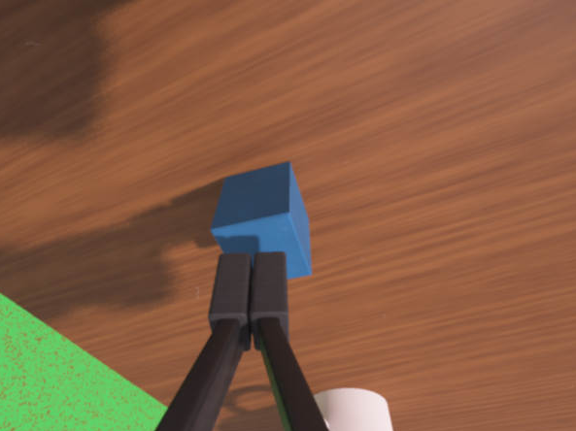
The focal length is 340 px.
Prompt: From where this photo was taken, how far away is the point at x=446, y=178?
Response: 14.8 cm

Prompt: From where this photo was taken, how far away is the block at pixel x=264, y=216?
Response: 11.8 cm

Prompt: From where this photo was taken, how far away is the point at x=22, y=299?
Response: 20.5 cm

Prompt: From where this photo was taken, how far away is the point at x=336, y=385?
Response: 26.5 cm

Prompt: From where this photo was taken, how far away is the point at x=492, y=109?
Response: 12.9 cm

